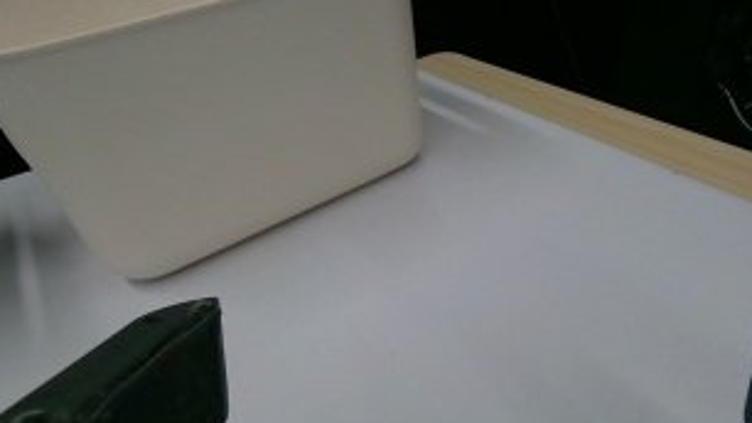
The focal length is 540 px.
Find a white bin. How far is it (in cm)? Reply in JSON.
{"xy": [202, 102], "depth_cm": 29.6}
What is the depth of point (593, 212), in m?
0.352
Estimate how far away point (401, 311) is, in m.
0.300
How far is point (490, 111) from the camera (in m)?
0.485
